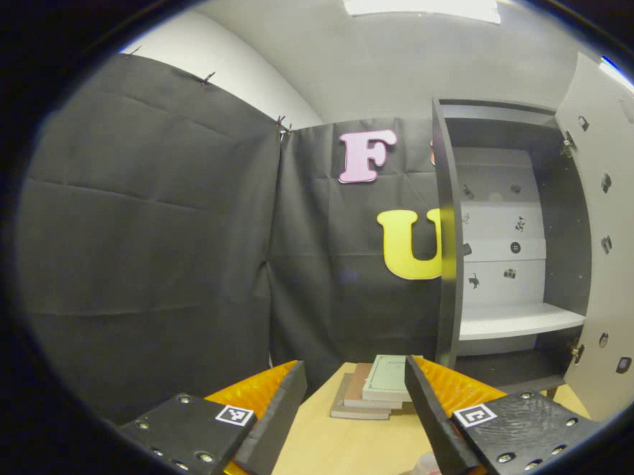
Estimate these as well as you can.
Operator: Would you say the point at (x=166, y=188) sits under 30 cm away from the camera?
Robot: No
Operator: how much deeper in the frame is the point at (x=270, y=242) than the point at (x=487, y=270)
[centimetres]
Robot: 51.7
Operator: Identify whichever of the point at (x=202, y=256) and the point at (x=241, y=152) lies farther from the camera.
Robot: point at (x=241, y=152)
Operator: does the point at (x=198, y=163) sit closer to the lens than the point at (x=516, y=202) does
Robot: No
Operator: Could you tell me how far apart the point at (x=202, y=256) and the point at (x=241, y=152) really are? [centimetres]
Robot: 58.3
